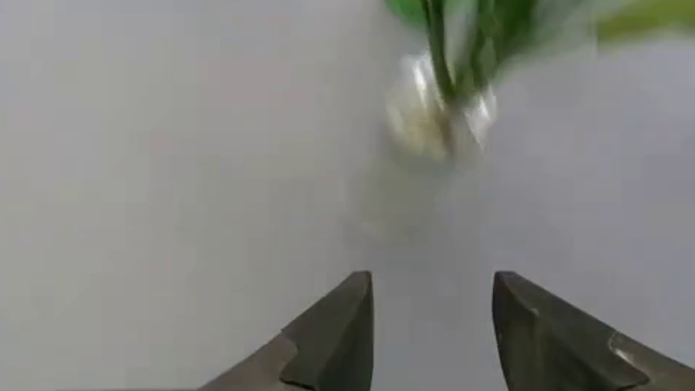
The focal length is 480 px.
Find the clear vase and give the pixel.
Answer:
(430, 111)

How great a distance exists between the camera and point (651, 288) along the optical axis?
34.3 cm

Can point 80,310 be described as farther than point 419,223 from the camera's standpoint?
No

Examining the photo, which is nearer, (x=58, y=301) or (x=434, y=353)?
(x=58, y=301)

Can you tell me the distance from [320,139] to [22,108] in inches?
6.48

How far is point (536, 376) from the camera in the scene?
7.8 cm

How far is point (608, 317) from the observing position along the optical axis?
1.062ft

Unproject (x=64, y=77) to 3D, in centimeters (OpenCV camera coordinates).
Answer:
(-16.1, -6.7, 28.9)

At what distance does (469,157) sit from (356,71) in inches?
4.03

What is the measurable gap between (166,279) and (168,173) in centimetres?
6.2

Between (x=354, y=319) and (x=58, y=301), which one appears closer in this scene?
(x=354, y=319)

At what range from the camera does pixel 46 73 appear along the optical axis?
0.287m

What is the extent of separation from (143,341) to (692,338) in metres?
0.378

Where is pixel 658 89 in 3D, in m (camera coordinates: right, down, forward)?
(0.297, -0.102, 0.432)

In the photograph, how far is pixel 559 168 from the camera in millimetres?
363

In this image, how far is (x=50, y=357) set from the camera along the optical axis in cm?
23.5

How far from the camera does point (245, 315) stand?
0.866 ft

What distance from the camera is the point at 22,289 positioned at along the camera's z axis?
24.3 centimetres
